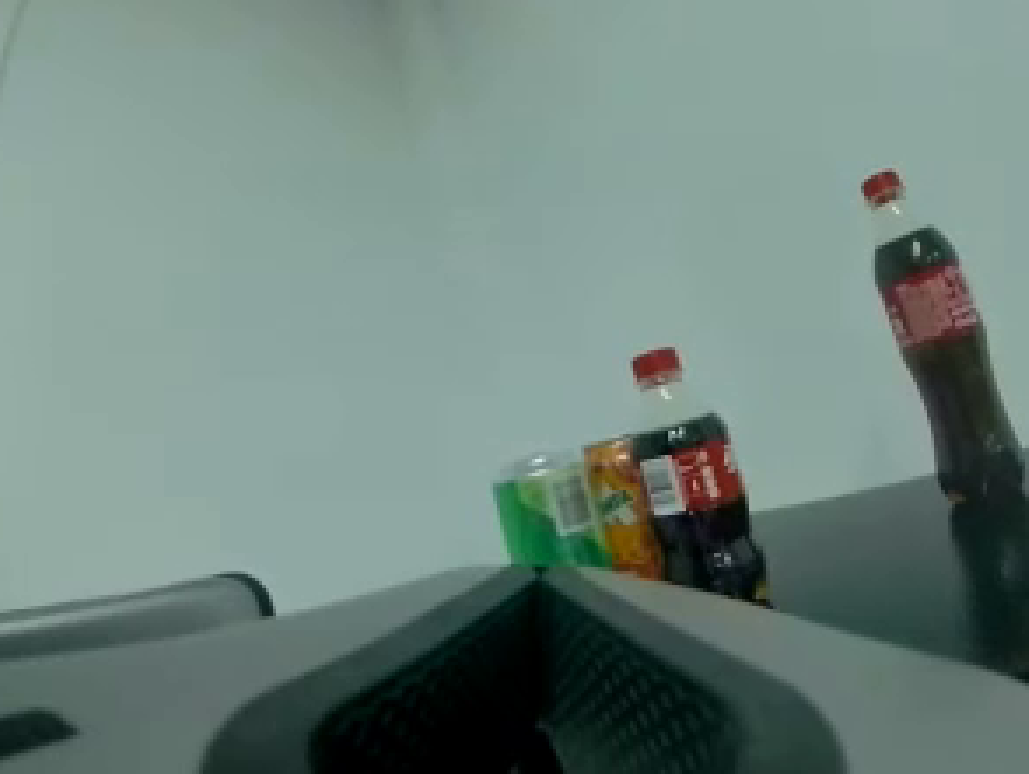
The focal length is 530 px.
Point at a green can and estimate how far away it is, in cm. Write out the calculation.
Position in the image: (544, 506)
Edge pixels: (501, 524), (590, 507)
Apparent size = √((590 − 501)² + (524 − 507)²) = 91 px
Real size ≈ 5.7 cm
Depth = focal length × real size / apparent size = 530 × 5.7 / 91 = 33.2 cm
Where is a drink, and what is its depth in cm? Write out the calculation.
Position in the image: (701, 506)
Edge pixels: (648, 494), (736, 470)
Apparent size = √((736 − 648)² + (494 − 470)²) = 91 px
Real size ≈ 5.1 cm
Depth = focal length × real size / apparent size = 530 × 5.1 / 91 = 29.7 cm
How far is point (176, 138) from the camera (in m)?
0.871
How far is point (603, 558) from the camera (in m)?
0.311
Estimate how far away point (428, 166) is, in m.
1.239
